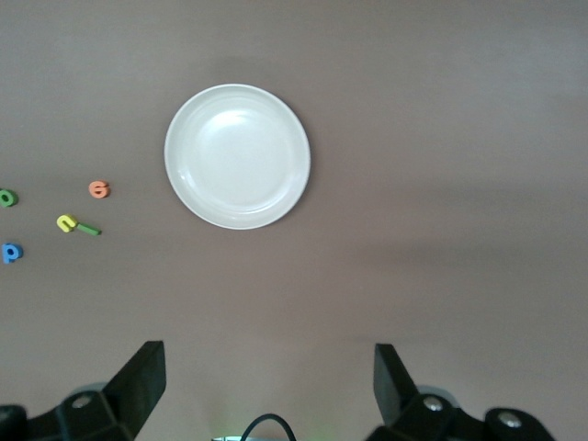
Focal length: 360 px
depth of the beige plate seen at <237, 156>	0.505m
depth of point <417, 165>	0.502m
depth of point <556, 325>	0.569m
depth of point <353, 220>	0.530m
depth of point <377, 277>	0.556m
